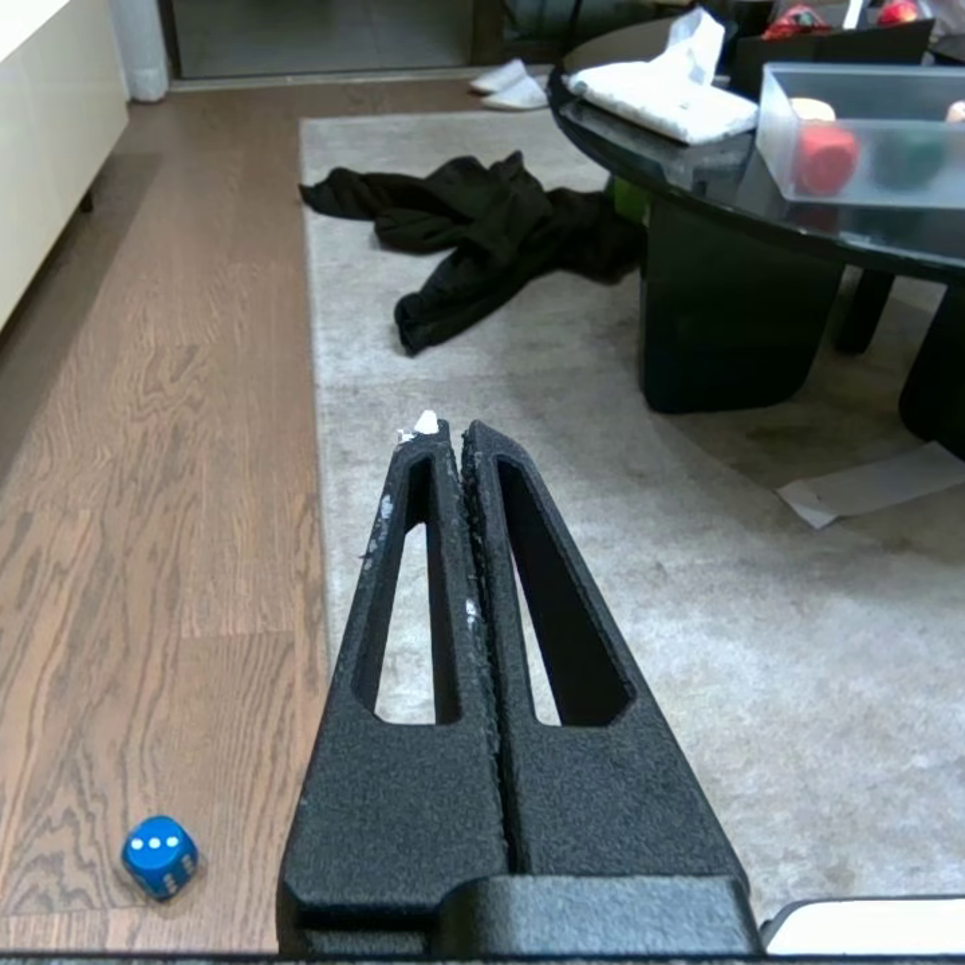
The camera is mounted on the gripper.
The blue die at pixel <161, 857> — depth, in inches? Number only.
28.4
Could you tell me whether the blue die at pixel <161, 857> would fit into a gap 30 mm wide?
nope
